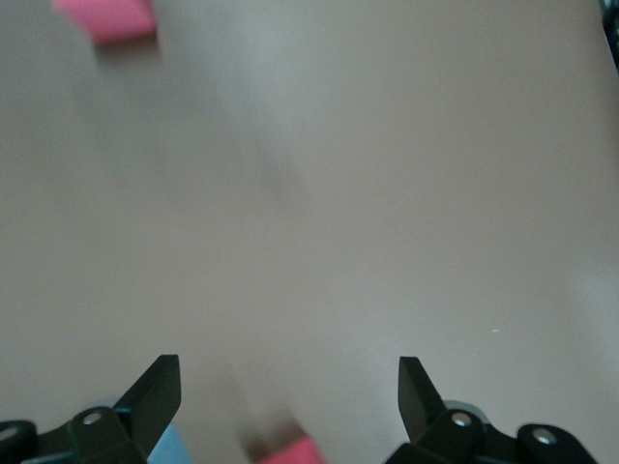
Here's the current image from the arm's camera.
Compute the distance along the gripper's forward axis from the finger tips to the pink block seen at x=108, y=19. (in mm)
Answer: The pink block seen at x=108, y=19: 180 mm.
Compute the x-y correction (tool frame, no approach) needed to point the gripper at the pink block seen at x=108, y=19. (in mm)
Answer: Slide 167 mm left and 236 mm up.
